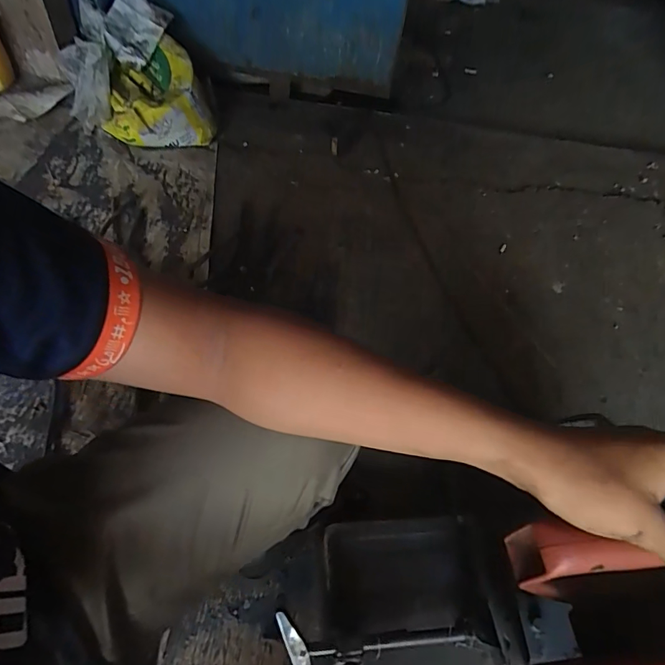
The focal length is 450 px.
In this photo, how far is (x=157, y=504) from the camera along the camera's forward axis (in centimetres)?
35.1

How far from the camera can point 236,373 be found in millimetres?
306

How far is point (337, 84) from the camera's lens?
154.9 centimetres

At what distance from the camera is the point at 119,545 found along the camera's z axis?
0.352 m

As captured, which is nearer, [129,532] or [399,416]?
[399,416]

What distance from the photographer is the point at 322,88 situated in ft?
5.234

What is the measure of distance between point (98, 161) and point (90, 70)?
1.010 feet

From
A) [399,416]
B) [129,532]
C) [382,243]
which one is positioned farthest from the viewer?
[382,243]

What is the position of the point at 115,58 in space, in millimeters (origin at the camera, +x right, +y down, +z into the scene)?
(-661, -834, 1381)

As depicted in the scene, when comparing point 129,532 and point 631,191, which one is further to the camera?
point 631,191

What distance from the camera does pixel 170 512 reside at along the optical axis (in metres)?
0.353

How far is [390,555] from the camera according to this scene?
26.59 inches

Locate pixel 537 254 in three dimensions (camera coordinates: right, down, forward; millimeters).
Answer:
(523, -197, 1154)

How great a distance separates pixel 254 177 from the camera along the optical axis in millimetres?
1388

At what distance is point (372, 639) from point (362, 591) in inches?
2.81

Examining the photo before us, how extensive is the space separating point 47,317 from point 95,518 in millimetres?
199

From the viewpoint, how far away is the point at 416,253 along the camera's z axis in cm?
115.5

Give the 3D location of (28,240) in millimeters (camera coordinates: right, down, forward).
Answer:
(-163, -49, 240)

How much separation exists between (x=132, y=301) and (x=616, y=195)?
4.840ft

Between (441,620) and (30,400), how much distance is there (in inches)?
31.96

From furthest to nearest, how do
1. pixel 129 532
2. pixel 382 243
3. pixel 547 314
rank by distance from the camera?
pixel 382 243, pixel 547 314, pixel 129 532

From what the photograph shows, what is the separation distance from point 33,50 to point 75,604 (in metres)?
1.793

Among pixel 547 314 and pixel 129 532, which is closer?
pixel 129 532
